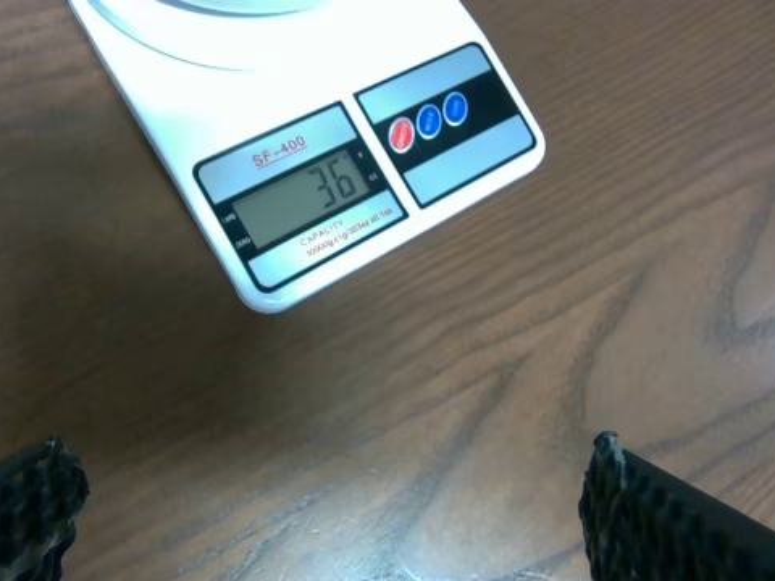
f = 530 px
Q: By how much, and which way, is the display off to the side of the gripper (cm)?
A: 0.3 centimeters left
Q: What's the distance between the gripper's fingertips and the scale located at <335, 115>?
[a] 33.7 centimeters [b] 15.5 centimeters
A: b
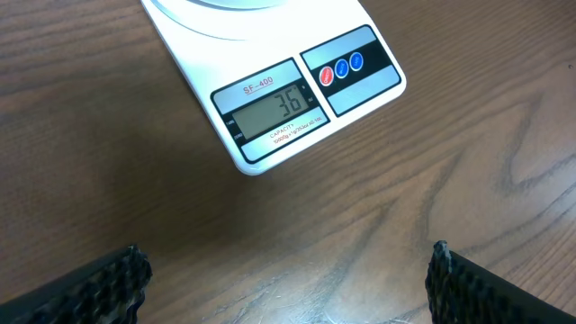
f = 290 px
Q: By how much, and which way, is the scale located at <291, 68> off to the side of the gripper (cm)?
A: 0.1 centimeters right
Q: What's the distance between the gripper's fingertips and the display?
[a] 20.3 centimeters [b] 31.1 centimeters [c] 8.7 centimeters [d] 13.3 centimeters
A: d
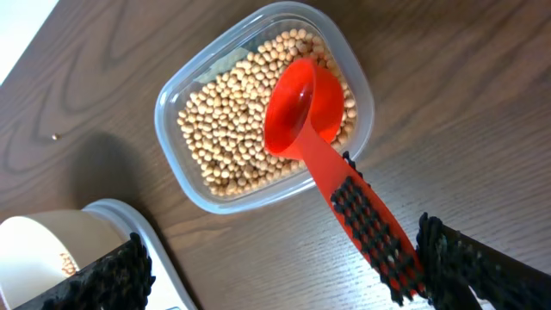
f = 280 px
Q: By how much, and which way, is the scoop located at <295, 117> off to the side of the gripper (cm)?
A: 1.5 centimeters right
Q: What's the distance between the gripper's fingertips and the bowl located at <281, 16>?
[a] 32.5 centimeters [b] 154.2 centimeters [c] 70.8 centimeters [d] 14.9 centimeters
A: d
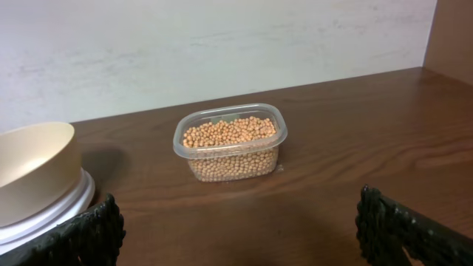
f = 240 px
Q: By how much, and which way, is the bowl located at <40, 154> off to the side of the gripper?
[a] 30.4 centimeters right [b] 30.4 centimeters left
A: b
